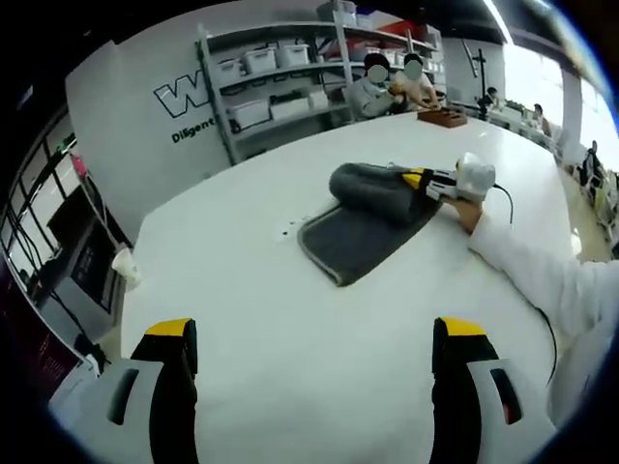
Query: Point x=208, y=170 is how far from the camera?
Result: Close to 226.6 cm.
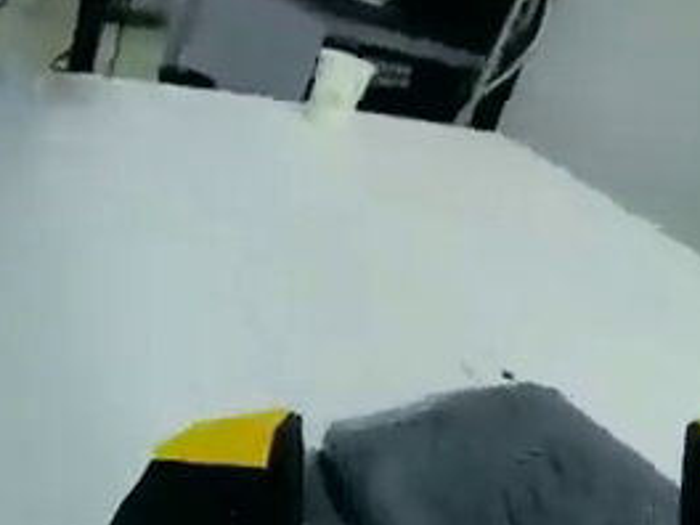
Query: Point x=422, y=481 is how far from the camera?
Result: Close to 20.5 cm.
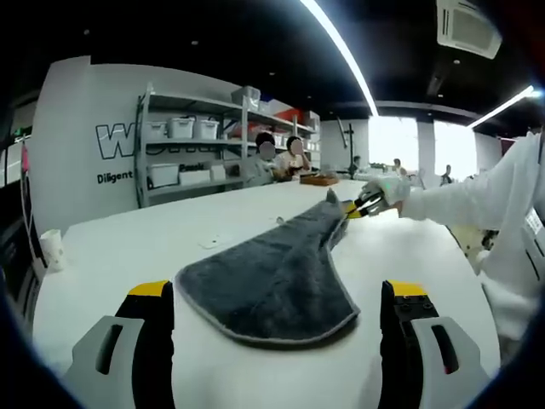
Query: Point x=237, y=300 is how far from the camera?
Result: Close to 21.7 cm.
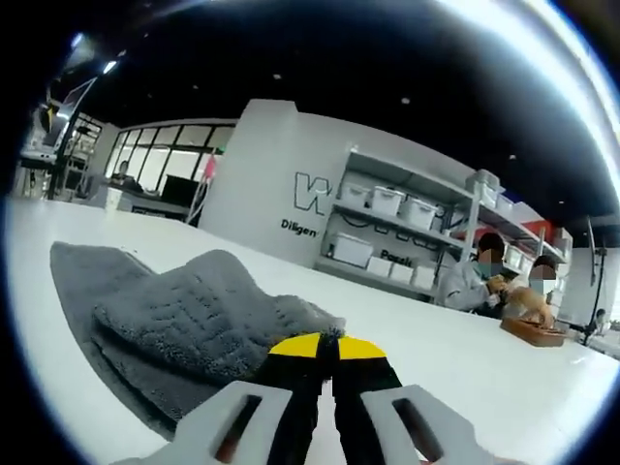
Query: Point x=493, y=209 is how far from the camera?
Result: Close to 179.0 cm.
